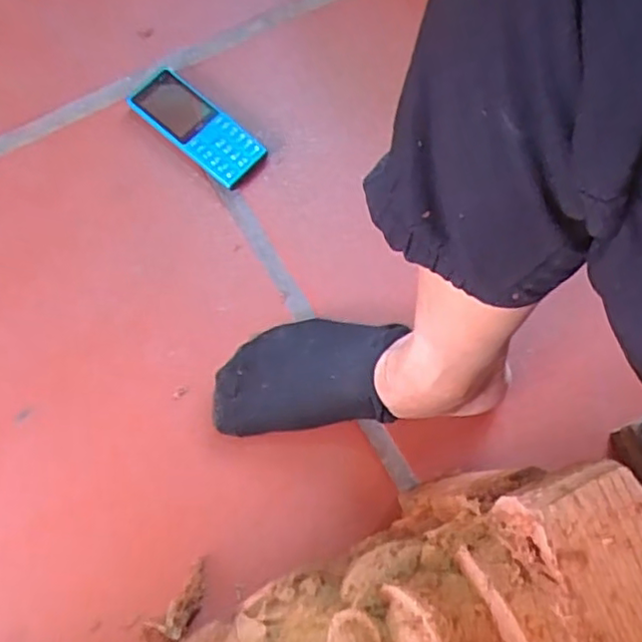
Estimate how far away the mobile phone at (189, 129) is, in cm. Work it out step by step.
Edge pixels: (145, 82), (250, 171)
Real size parallel to the image plane: about 12.3 cm
Size in pixels = sqrt((250 - 145)^2 + (171 - 82)^2) = 138 px
Focal length: about 660 px
Distance from the camera = focal length * real size / size in pixels = 660 * 12.3 / 138 = 58.8 cm
